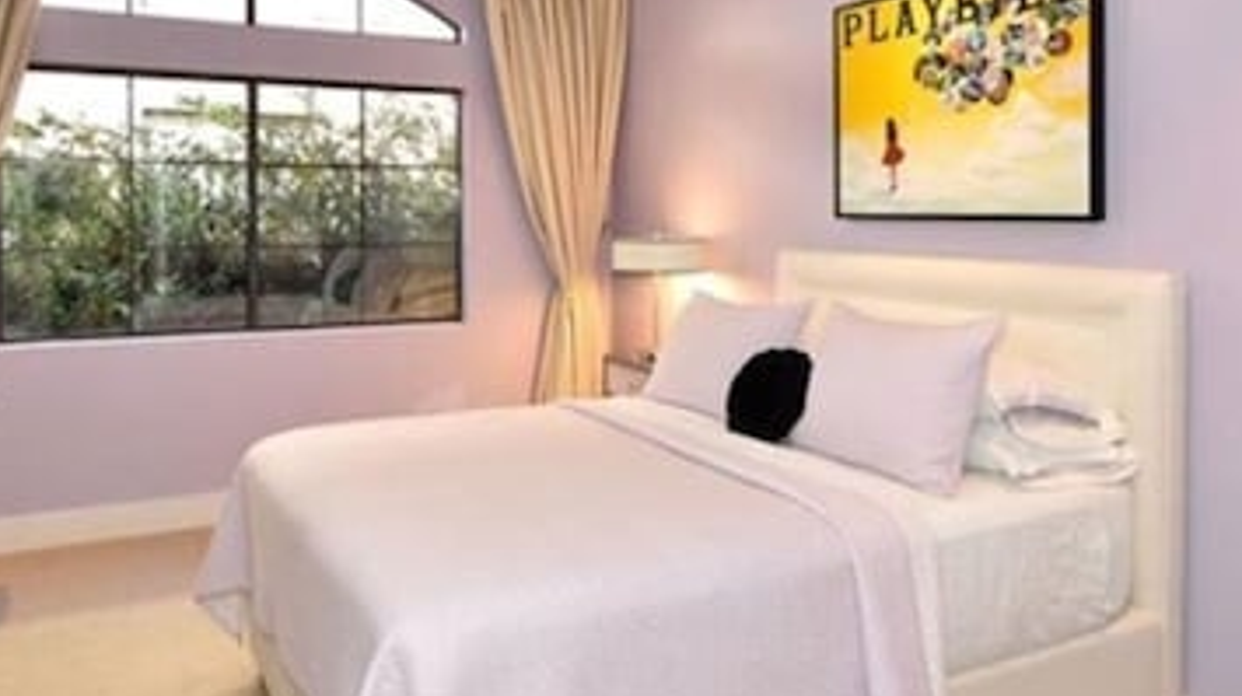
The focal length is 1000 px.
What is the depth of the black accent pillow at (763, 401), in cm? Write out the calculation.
Edges: (768, 348), (768, 444)
Actual size ~ 29.7 cm
Size in the image = 444 - 348 = 96 px
Distance = focal length * actual size / size in the image = 1000 * 29.7 / 96 = 309.4 cm
